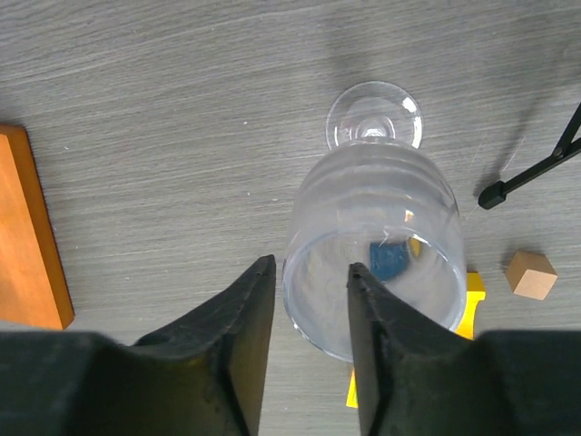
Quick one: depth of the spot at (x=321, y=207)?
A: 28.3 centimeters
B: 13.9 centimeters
B
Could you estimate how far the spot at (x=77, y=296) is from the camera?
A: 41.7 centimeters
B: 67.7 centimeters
A
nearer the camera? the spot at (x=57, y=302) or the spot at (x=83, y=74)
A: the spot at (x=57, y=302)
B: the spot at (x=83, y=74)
B
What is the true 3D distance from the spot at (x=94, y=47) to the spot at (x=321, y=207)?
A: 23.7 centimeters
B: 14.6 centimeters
A
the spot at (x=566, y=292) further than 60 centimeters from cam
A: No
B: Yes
A
